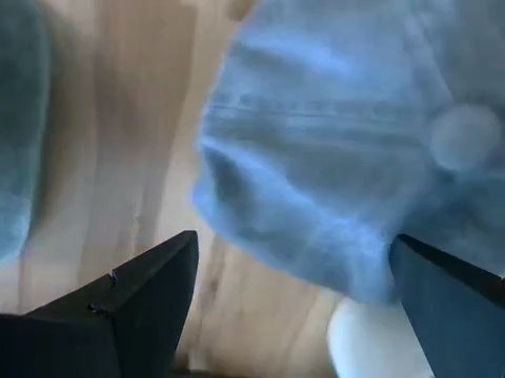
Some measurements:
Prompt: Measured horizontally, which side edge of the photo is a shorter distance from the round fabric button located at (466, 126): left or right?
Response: Right

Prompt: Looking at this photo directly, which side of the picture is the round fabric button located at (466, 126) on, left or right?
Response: Right

